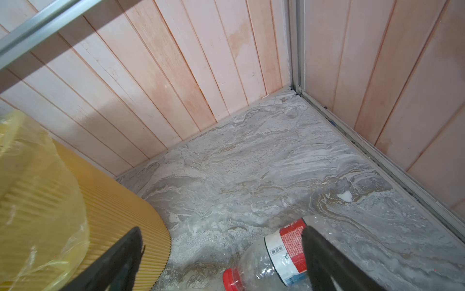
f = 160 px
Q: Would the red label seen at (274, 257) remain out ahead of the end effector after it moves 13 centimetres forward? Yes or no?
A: no
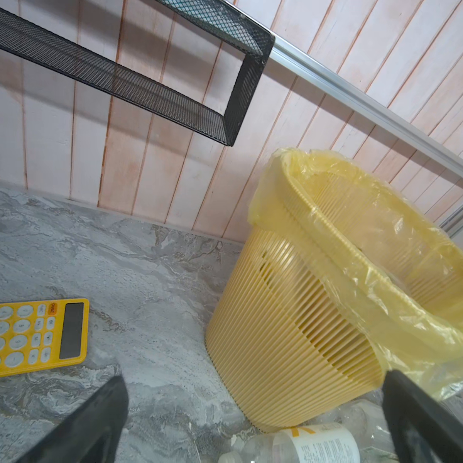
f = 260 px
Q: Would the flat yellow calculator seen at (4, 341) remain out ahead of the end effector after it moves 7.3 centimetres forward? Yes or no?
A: yes
